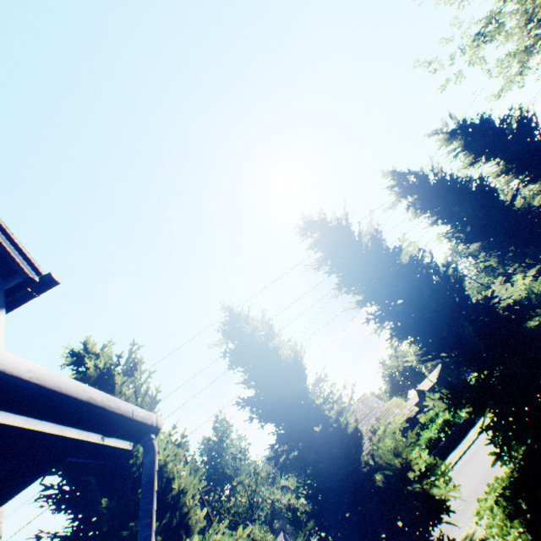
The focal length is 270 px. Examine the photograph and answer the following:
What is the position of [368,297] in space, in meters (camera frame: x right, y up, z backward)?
(3.71, -1.04, -10.27)

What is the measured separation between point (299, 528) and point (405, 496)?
48.7 m

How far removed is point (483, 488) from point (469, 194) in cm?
1228

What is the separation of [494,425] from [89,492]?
37.1 ft

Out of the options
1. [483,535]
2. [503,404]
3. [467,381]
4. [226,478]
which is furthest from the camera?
[226,478]

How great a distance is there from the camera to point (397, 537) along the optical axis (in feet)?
20.8

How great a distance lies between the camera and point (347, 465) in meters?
7.10

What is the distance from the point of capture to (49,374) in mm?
1543

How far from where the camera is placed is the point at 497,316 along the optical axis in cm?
877

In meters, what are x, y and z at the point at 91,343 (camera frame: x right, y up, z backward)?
(-7.08, -2.90, -10.72)

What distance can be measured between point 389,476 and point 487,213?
10.4 meters

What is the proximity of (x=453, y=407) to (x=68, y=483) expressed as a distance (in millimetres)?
10998

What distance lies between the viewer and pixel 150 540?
6.36ft

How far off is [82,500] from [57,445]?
28.2 ft

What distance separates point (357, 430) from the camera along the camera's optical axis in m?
7.13

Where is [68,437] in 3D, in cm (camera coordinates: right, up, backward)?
(-135, -112, -181)

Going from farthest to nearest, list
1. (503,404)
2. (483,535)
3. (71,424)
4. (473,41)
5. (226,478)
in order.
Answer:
1. (226,478)
2. (473,41)
3. (503,404)
4. (483,535)
5. (71,424)

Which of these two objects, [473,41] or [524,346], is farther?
[473,41]

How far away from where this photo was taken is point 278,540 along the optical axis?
7919 centimetres

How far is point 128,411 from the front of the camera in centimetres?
211

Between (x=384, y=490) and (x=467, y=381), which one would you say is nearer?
(x=384, y=490)

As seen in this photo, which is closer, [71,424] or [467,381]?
[71,424]

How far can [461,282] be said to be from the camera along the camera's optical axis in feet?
29.8
